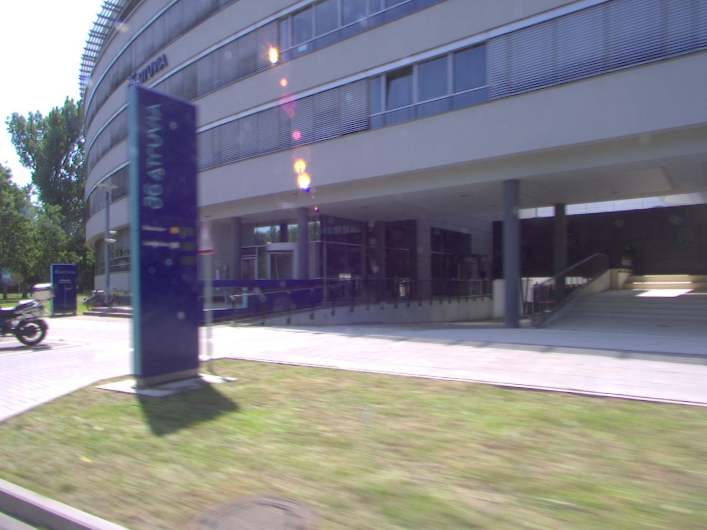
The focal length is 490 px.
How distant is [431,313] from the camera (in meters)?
24.2

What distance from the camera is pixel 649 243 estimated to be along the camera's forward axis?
29.4 meters

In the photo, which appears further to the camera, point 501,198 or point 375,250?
point 375,250

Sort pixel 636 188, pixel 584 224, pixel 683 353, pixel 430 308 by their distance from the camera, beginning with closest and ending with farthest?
pixel 683 353, pixel 636 188, pixel 430 308, pixel 584 224

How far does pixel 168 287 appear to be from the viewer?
21.5ft

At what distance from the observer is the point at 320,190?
1899cm

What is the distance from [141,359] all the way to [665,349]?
9.00 metres

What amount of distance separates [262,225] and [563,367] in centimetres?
1930

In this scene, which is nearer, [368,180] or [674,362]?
[674,362]

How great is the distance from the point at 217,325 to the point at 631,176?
12759mm

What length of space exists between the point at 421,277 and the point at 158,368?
20752 millimetres

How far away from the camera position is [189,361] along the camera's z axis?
680 cm

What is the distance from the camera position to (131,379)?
23.2 feet

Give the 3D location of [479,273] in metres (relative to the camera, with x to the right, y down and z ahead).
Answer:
(7.49, 0.48, 29.84)

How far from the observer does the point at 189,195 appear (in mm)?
6933

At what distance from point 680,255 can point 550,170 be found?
63.5 ft

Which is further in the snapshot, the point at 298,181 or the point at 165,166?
the point at 298,181

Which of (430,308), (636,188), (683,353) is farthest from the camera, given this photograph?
(430,308)

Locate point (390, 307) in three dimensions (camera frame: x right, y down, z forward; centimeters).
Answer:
(156, 178, 2120)

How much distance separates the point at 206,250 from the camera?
7.85 m

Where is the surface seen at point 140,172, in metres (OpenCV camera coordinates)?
(-2.77, -1.16, 6.30)

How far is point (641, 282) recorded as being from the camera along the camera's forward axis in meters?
28.2

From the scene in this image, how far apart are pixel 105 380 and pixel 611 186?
50.6ft
